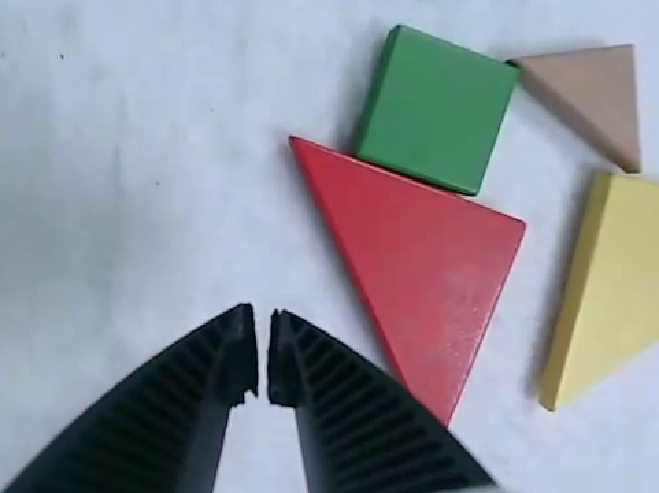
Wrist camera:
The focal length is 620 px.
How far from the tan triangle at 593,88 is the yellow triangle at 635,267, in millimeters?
Approximately 51 mm
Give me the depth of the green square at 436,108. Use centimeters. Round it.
Approximately 16 cm
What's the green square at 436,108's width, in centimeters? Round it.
Approximately 4 cm
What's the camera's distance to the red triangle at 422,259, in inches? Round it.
Approximately 6 in
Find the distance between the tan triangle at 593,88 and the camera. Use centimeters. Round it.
Approximately 17 cm
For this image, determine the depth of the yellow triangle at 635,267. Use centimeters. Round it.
Approximately 17 cm
